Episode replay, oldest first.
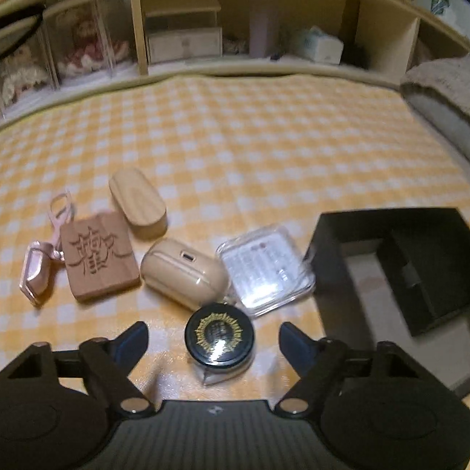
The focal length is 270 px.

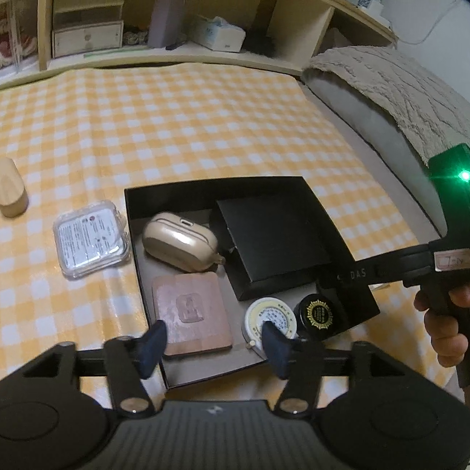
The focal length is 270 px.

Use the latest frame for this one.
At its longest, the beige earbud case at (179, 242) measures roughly 8.3 cm.
